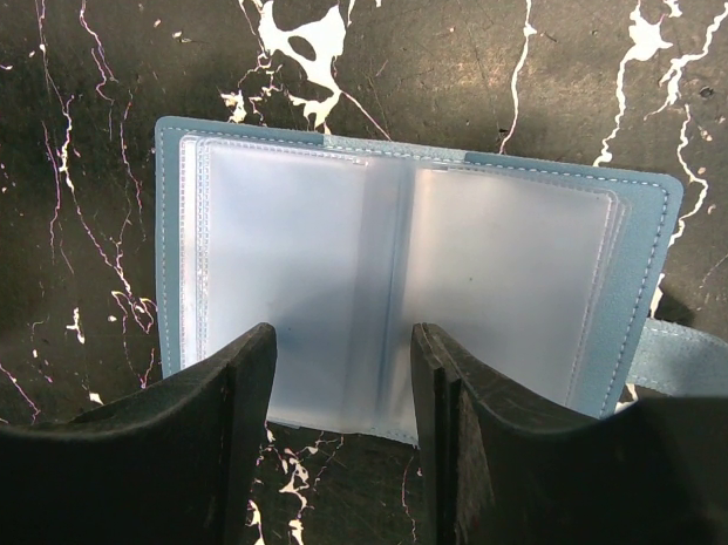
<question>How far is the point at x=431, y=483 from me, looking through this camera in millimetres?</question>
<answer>114 millimetres</answer>
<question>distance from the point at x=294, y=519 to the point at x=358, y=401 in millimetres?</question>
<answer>69 millimetres</answer>
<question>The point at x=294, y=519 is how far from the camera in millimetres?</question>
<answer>193 millimetres</answer>
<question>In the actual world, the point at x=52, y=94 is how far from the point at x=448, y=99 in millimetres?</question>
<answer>141 millimetres</answer>
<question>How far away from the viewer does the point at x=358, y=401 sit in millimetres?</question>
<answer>167 millimetres</answer>
